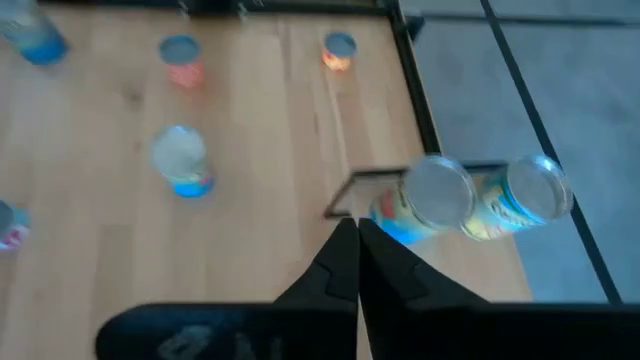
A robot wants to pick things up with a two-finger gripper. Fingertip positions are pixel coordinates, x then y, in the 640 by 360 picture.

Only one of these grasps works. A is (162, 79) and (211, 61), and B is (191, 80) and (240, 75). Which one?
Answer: A

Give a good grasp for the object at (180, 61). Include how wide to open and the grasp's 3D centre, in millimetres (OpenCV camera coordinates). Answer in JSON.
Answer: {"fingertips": [[157, 68], [208, 59]], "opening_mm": 83, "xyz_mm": [-227, -192, 543]}

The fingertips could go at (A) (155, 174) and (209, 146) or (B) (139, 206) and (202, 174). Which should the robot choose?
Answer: A

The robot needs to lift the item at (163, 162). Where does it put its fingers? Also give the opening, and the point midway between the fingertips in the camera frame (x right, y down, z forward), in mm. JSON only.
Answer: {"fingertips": [[151, 173], [212, 147]], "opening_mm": 86, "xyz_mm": [-184, -24, 442]}

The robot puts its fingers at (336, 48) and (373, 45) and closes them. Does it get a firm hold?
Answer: No

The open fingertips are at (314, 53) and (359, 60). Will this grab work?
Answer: Yes

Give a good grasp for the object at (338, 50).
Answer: [[316, 47], [357, 61]]

